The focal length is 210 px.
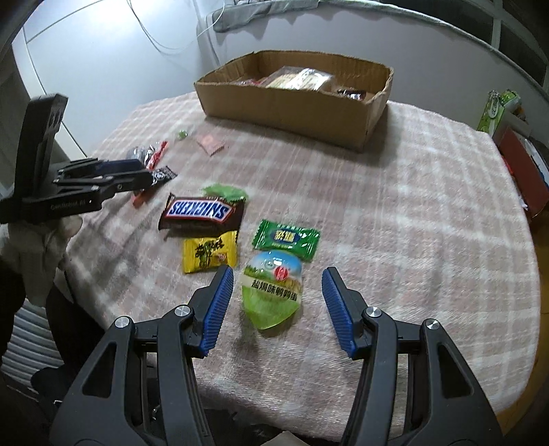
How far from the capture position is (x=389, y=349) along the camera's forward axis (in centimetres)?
5.3

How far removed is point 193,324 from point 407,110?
0.363 metres

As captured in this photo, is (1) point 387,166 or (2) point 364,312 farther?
(1) point 387,166

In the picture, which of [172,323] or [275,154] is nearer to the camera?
[172,323]

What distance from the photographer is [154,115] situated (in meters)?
0.360

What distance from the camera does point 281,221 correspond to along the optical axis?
6.79 inches

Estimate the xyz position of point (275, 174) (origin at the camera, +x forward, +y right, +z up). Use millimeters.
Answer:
(206, 0, 42)

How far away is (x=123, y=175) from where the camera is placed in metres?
0.162

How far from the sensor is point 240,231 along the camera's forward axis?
173 millimetres

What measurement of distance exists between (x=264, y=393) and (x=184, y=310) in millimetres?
84

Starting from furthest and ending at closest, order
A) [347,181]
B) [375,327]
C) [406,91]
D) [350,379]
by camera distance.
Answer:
[406,91]
[347,181]
[350,379]
[375,327]

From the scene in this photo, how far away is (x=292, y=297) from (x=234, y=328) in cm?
4.7

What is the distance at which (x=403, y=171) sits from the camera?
188mm

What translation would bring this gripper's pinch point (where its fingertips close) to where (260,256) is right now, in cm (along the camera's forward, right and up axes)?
(0.7, -1.0, 1.1)

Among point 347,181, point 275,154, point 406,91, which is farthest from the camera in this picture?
point 406,91

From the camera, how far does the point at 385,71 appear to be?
229 millimetres

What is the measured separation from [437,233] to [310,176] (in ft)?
0.431

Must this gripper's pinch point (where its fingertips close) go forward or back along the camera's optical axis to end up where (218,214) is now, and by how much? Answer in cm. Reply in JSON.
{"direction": "forward", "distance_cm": 3.6}

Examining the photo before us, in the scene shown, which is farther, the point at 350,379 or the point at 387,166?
the point at 387,166

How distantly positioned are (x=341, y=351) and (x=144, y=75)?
2.402 ft

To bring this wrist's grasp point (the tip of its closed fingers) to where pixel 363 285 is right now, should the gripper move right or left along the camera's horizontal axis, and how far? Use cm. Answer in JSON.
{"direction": "right", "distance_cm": 6.0}

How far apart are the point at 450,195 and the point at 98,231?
16.06 inches

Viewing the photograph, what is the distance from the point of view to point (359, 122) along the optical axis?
17.8cm

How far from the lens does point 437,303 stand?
11.2 cm

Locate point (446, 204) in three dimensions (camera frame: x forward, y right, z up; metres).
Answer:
(0.158, 0.168, 0.012)

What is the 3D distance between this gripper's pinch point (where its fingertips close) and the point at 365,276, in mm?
63

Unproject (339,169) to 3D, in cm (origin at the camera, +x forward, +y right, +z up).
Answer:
(19.9, 6.3, 4.7)
